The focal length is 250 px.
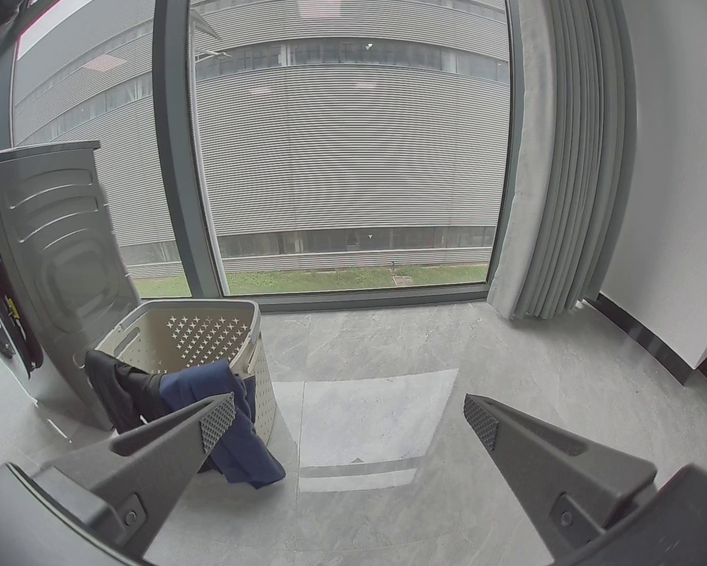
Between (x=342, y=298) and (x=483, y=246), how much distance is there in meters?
0.773

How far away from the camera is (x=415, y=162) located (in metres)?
0.975

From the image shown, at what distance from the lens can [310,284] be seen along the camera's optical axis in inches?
47.04

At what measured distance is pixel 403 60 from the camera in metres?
0.765

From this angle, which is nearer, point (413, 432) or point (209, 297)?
point (413, 432)

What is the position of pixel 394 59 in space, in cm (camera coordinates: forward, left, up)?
(76.3, -17.2, 88.0)

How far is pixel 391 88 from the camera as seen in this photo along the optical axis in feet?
2.688

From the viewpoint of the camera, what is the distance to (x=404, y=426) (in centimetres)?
64.1

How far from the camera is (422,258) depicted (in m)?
1.193

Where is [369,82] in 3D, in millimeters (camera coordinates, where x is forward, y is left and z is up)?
(801, -71, 784)

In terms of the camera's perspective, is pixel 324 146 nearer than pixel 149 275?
Yes

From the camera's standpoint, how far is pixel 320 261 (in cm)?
114.4

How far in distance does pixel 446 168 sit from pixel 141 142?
1343 mm

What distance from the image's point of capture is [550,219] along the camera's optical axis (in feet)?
2.668

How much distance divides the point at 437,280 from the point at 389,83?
943mm

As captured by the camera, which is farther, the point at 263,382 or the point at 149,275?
the point at 149,275

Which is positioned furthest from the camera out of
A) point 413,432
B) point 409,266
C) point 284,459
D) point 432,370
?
point 409,266

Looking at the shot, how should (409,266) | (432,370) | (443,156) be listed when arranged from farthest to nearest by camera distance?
(409,266)
(443,156)
(432,370)

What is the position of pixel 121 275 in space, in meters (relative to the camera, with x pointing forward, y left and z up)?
(0.623, 0.763, 0.017)

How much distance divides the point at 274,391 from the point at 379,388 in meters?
0.338

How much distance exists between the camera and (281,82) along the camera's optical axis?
0.765 meters

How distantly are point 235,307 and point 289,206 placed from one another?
57.6cm

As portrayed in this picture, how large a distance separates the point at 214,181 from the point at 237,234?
254 mm
